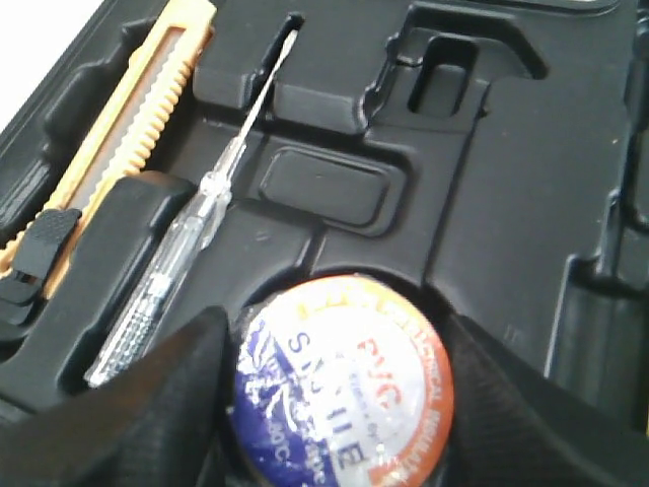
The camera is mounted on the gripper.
the tape roll seen at <340, 390> camera depth: 9.9 centimetres.
the tape roll seen at <340, 390>–the orange utility knife seen at <132, 132> distance: 11.1 centimetres.
the orange utility knife seen at <132, 132> depth (from camera): 16.3 centimetres.
distance from camera to the spot at pixel <272, 92>: 16.5 centimetres.
